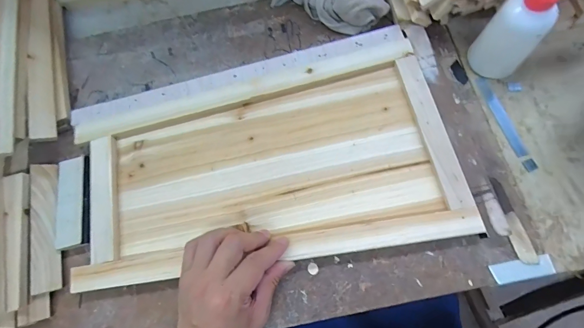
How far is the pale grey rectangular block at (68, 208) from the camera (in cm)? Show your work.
Opposite edges: (71, 158), (68, 248)
Real span ≈ 10.9 cm
Span in pixels = √((71 - 68)² + (248 - 158)²) = 90 px
Focal length ≈ 310 px
Depth = focal length · real span / span in pixels = 310 · 10.9 / 90 = 37.5 cm
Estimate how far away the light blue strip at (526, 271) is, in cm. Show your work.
Opposite edges: (492, 275), (552, 263)
Real span ≈ 6.5 cm
Span in pixels = √((552 - 492)² + (275 - 263)²) = 61 px
Depth = focal length · real span / span in pixels = 310 · 6.5 / 61 = 33.0 cm
